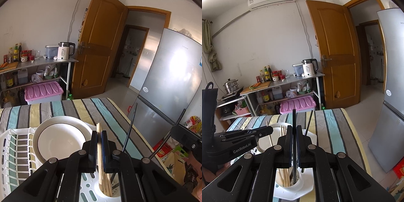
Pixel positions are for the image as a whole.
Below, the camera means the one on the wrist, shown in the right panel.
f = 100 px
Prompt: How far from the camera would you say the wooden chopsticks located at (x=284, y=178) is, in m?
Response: around 0.185 meters

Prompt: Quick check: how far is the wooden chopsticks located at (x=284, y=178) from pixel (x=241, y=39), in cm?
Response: around 192.6 centimeters

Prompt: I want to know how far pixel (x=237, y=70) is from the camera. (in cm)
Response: around 138.0 centimeters

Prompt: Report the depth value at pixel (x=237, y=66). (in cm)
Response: around 134.7 centimeters

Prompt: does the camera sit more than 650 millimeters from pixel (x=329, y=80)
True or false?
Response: true

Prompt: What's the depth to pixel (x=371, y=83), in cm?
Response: around 257.4 centimeters

